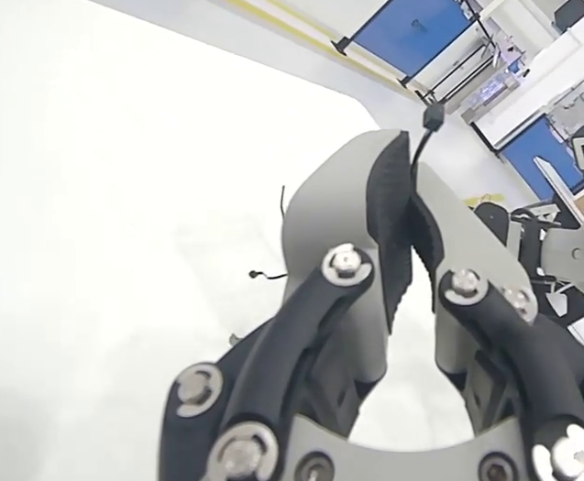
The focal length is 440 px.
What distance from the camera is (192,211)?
37.7 centimetres

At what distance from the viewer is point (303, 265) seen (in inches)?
3.97

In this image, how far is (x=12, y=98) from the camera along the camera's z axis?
12.68 inches

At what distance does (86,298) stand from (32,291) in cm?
2.6

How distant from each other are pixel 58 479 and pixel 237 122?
1.176 ft

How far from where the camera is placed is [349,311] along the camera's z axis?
8.7 cm

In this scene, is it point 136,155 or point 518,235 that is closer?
point 518,235

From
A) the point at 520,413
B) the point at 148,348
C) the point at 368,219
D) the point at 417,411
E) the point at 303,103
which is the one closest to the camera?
the point at 520,413

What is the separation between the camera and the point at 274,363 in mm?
79

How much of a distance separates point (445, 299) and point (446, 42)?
4.743 meters

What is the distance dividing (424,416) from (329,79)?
2932mm

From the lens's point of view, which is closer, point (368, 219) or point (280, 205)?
point (368, 219)

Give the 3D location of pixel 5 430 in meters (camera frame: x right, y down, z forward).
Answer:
(-0.118, 0.078, 0.225)

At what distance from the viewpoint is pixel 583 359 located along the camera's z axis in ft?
0.235

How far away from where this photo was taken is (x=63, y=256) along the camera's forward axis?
0.287 m

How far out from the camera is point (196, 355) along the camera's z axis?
306mm

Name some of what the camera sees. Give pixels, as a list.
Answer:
- zip tie [424,136]

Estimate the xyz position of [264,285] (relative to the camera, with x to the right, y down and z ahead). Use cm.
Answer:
(-2.1, 3.6, 38.2)
